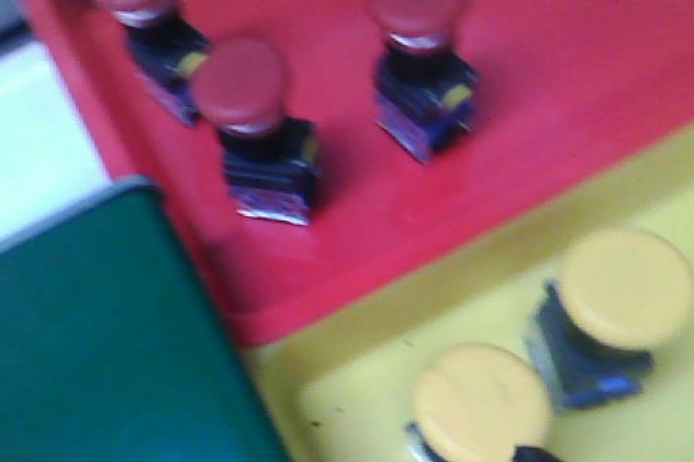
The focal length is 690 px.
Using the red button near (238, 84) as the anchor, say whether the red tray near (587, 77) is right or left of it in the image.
right
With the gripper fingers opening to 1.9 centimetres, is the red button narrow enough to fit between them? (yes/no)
no
